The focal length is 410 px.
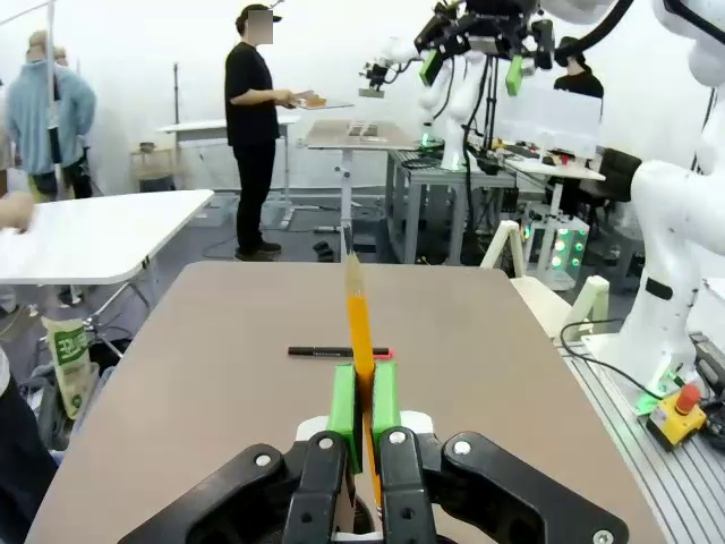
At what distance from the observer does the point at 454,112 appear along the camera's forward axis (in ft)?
6.885

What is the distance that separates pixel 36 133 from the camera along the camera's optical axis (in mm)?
1748

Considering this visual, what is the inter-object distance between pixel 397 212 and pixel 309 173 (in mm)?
1457

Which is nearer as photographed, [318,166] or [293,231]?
[293,231]

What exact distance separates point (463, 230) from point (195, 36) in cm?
303.8

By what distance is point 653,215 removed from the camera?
0.570m

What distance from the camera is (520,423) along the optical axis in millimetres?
417

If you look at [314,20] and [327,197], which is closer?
[314,20]

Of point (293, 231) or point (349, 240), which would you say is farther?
point (293, 231)

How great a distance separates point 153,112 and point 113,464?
407.3 cm

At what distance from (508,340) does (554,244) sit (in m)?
2.460

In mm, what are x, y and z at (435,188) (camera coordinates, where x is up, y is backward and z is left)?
(645, -2865, -508)

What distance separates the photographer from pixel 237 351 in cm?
51.2

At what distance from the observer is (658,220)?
1.847ft

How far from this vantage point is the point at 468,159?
2.122m

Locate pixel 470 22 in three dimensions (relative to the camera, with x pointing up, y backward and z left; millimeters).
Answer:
(271, -366, -112)

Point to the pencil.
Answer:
(360,331)

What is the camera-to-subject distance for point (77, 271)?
69.3 cm
